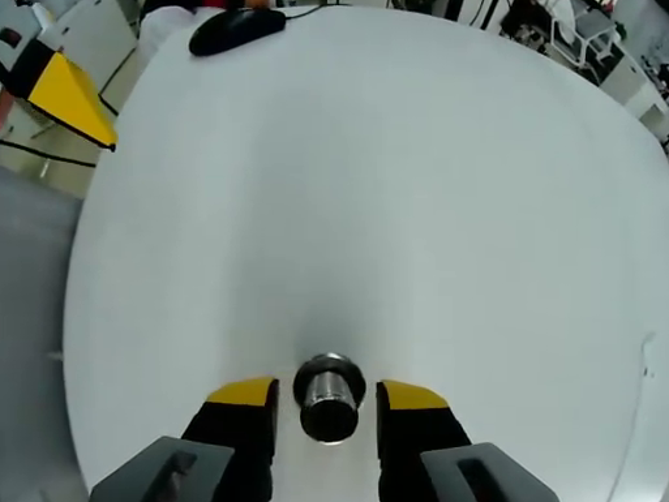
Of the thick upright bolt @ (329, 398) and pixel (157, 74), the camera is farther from pixel (157, 74).
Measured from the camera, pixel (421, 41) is 9.3 inches away.
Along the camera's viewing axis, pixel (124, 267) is 5.9 inches out.
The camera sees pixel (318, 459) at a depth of 4.8 inches.
